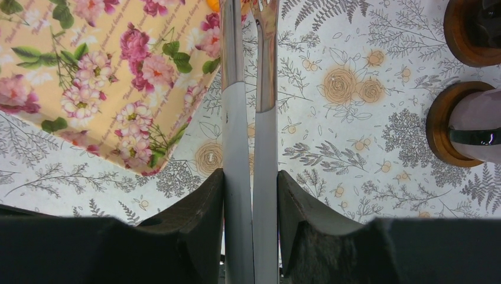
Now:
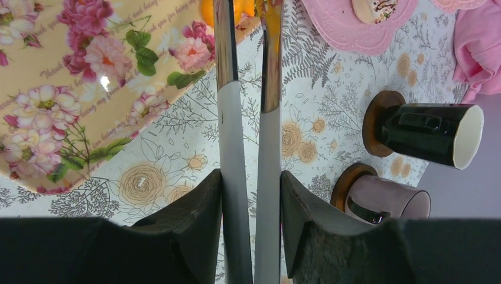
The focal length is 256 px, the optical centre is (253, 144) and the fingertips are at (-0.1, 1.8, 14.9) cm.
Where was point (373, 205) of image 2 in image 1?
[486, 124]
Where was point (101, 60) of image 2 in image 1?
[153, 74]
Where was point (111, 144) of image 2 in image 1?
[178, 132]
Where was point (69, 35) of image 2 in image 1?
[130, 66]
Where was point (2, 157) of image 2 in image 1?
[119, 157]
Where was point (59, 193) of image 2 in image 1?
[154, 174]
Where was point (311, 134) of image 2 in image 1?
[368, 71]
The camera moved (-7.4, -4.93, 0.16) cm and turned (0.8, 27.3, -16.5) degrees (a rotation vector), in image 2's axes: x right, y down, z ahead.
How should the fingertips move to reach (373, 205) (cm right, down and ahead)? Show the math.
Same point in image 1: (486, 124)
Lens distortion: small
Without the rotation = (486, 124) rotated by (-0.8, -27.3, 16.5) degrees = (320, 168)
Shift in x = 320 - 373 = -53 px
Pixels from centre = 320 - 253 = 67 px
Depth = (focal length * move right - pixels from centre * move ahead) / shift = (256 * (-7.4) - 67 * 0.16) / (-53) = (-1894.4 - 10.72) / (-53) = -1905.12 / (-53) = 35.9 cm
Right of the camera = (x - centre x) * depth / focal length = (373 - 253) * 35.9 / 256 = 16.8 cm
Down from the camera = (y - centre y) * depth / focal length = (205 - 144) * 35.9 / 256 = 8.6 cm
From the fingertips = (right, down, depth) - fingertips = (16.8, 8.6, 35.9) - (-0.1, 1.8, 14.9) = (16.9, 6.8, 21.0) cm
Between the fingers? no
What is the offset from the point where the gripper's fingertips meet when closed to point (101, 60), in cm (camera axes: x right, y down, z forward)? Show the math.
Same point in image 1: (153, 74)
Lens distortion: small
Without the rotation = (153, 74) rotated by (-0.8, -27.3, 16.5) degrees = (5, -4)
Shift in x = 5 - 101 = -96 px
Pixels from centre = 5 - 253 = -248 px
Depth = (focal length * move right - pixels from centre * move ahead) / shift = (256 * (-7.4) - (-248) * 0.16) / (-96) = (-1894.4 - (-39.68)) / (-96) = -1854.72 / (-96) = 19.3 cm
Right of the camera ~ -11.6 cm
Down from the camera ~ -6.4 cm
From the fingertips = (right, down, depth) - fingertips = (-11.6, -6.4, 19.3) - (-0.1, 1.8, 14.9) = (-11.5, -8.2, 4.4) cm
Between the fingers? no
